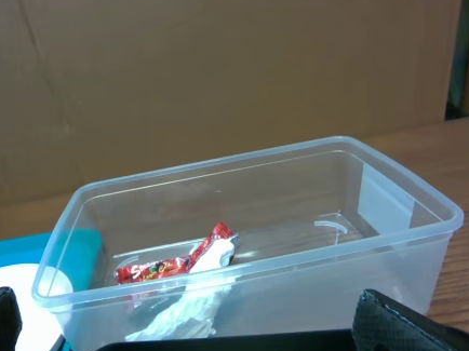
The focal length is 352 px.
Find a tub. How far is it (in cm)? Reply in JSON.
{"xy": [274, 234], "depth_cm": 41.3}
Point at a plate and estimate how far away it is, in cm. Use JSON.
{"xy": [6, 278], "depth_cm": 39.5}
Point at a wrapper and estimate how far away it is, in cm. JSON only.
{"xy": [178, 260], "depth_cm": 36.7}
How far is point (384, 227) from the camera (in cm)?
33.7
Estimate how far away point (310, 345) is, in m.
0.240
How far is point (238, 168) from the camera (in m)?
0.398
